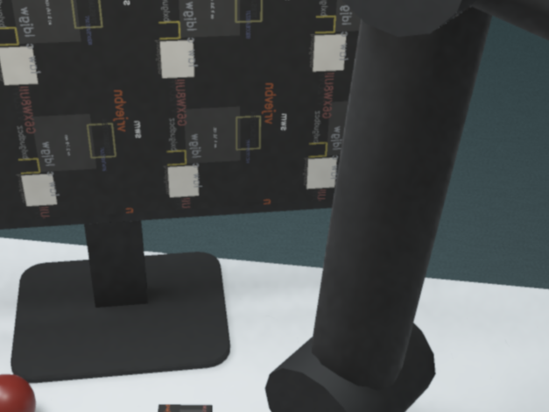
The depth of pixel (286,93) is 874 mm.
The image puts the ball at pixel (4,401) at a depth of 876 mm.
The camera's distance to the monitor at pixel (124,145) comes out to 888 mm.
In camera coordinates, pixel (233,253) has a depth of 2080 mm.
